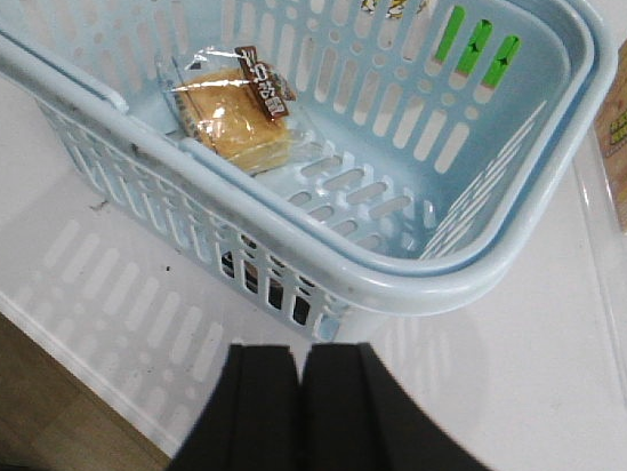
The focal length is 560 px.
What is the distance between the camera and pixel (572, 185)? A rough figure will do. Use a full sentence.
Pixel (572, 185) sits 49 centimetres from the camera.
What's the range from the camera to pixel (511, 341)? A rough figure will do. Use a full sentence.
Measured from the camera, pixel (511, 341) is 42 centimetres away.
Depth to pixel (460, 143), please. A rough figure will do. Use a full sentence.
The depth at pixel (460, 143) is 43 centimetres.
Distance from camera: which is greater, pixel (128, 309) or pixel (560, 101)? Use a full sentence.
Of pixel (128, 309) and pixel (560, 101), the one with the larger depth is pixel (128, 309).
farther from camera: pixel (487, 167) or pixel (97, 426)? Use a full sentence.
Between pixel (487, 167) and pixel (97, 426), the object deeper in the scene is pixel (97, 426).
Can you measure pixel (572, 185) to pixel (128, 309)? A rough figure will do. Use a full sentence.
Measured in 3D, the distance from pixel (572, 185) to pixel (128, 309) is 38 centimetres.
